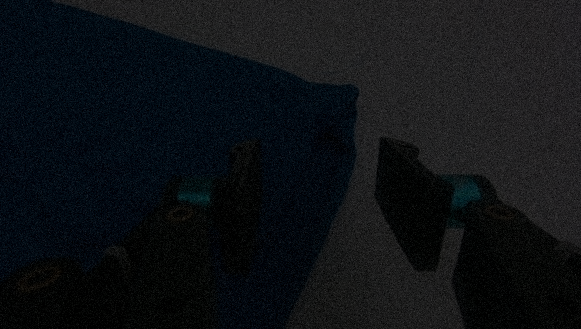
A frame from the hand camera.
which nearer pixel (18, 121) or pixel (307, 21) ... Pixel (18, 121).
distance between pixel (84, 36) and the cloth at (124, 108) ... 3.6 inches.
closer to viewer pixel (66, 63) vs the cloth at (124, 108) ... The cloth at (124, 108).
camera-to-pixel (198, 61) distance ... 8.3 inches.
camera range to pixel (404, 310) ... 4.8 inches.
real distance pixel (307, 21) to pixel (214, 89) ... 4.3 inches.
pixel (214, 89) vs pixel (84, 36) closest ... Pixel (214, 89).
